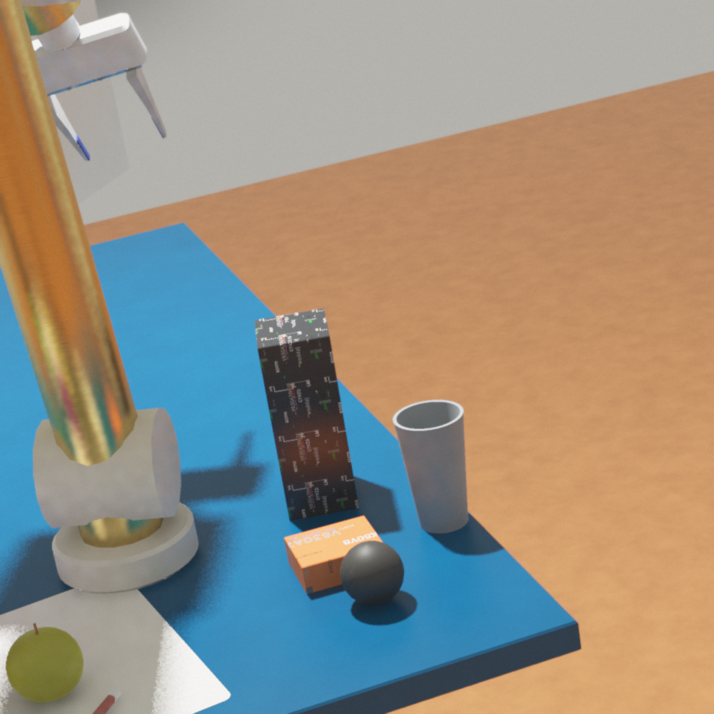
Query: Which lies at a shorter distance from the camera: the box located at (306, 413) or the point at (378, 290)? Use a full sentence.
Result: Between the box located at (306, 413) and the point at (378, 290), the one that comes first in depth is the box located at (306, 413).
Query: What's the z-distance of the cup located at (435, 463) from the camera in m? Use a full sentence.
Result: The cup located at (435, 463) is at a depth of 1.68 m.
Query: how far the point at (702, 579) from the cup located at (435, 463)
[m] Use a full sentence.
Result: distance from the point at (702, 579) to the cup located at (435, 463) is roughly 1.83 m
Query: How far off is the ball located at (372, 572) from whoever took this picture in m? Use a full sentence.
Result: The ball located at (372, 572) appears at a camera distance of 1.58 m.
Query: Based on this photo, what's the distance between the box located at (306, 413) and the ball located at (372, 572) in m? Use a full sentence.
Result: A straight line from the box located at (306, 413) to the ball located at (372, 572) would be 0.22 m long.
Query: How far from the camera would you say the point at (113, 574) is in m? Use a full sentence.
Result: Seen from the camera, the point at (113, 574) lies at a depth of 1.69 m.
